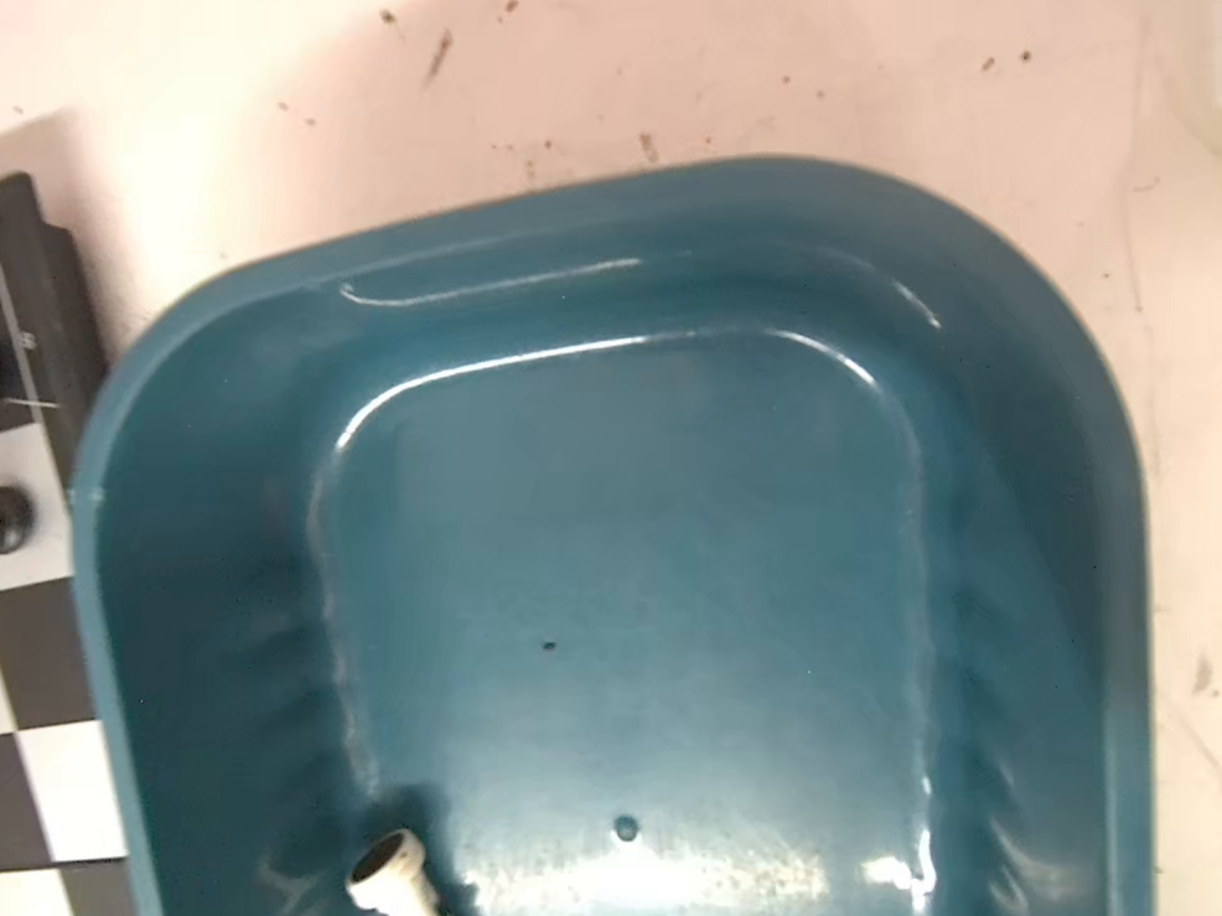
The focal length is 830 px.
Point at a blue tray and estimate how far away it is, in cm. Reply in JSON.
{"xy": [123, 660], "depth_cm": 15.3}
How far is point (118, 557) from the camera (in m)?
0.151
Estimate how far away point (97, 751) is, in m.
0.217
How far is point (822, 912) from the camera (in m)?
0.188
